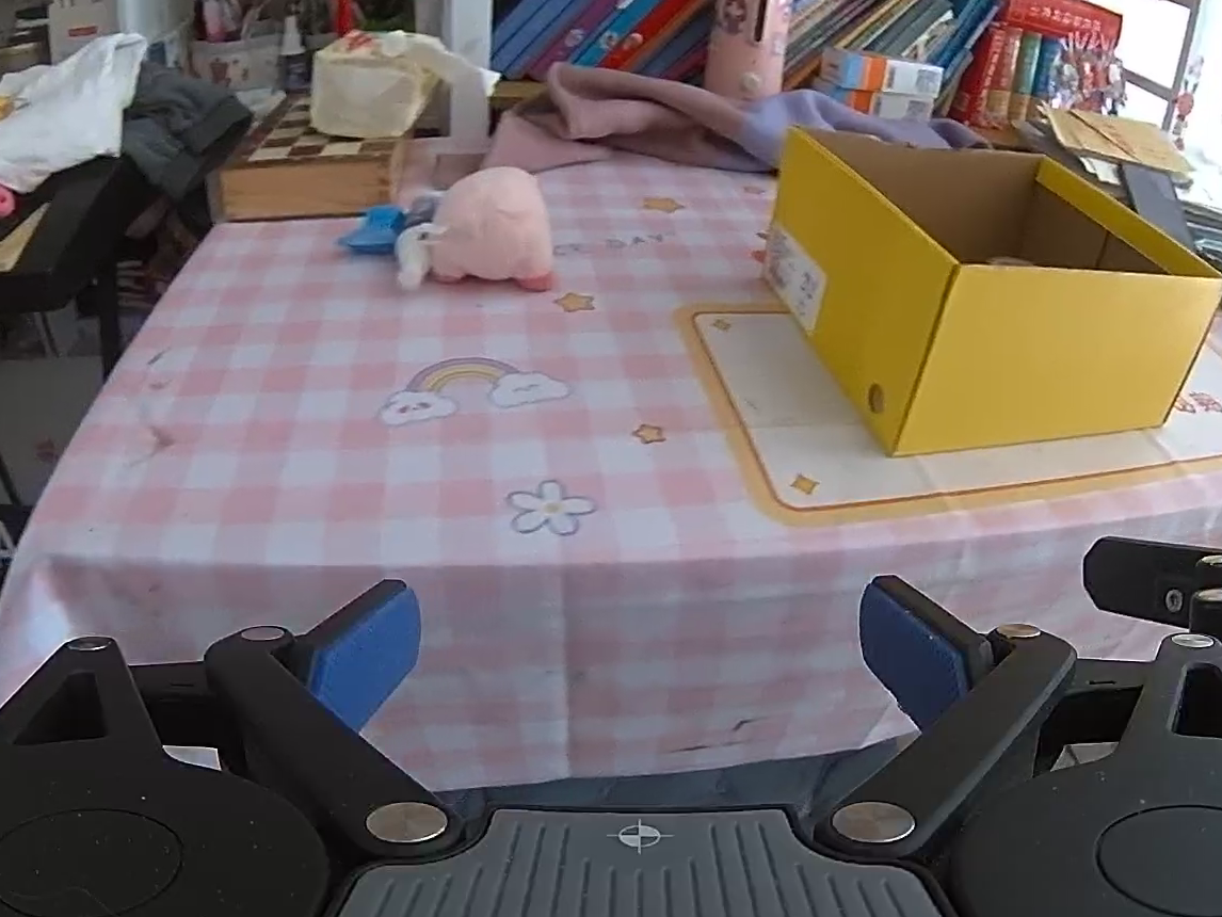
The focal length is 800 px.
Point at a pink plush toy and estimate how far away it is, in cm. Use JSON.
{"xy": [489, 226], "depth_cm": 49.5}
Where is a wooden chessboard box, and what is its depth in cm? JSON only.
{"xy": [288, 169], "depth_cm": 58.1}
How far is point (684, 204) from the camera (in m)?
0.697
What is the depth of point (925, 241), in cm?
37.8
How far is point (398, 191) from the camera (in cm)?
66.1
